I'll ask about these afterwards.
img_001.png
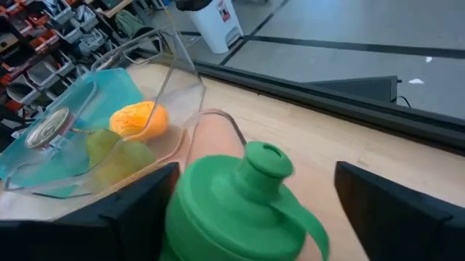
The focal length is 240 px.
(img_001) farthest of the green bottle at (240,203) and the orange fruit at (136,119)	the orange fruit
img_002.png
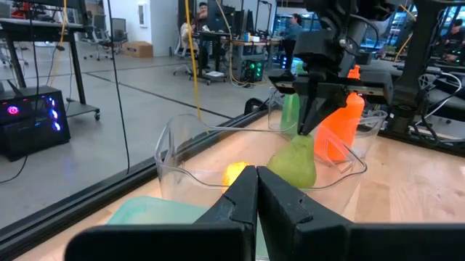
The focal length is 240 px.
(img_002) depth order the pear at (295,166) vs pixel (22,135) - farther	pixel (22,135)
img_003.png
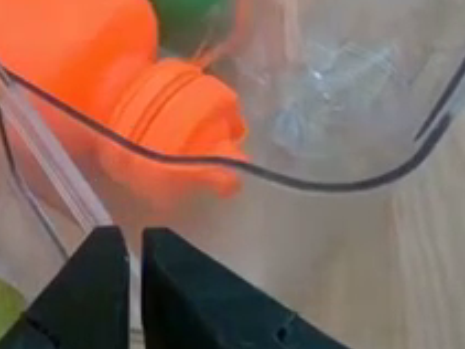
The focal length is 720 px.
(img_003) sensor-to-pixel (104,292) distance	3.2 inches
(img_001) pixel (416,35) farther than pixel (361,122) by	44.5 inches
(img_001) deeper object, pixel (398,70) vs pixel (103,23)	pixel (103,23)
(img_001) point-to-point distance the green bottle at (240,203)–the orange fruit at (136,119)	11.5 inches
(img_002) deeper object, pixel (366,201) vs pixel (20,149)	pixel (20,149)
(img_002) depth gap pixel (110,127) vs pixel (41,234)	83.0 inches
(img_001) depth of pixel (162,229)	3.4 inches
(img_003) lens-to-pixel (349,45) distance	13.3 inches
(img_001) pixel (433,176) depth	7.2 inches
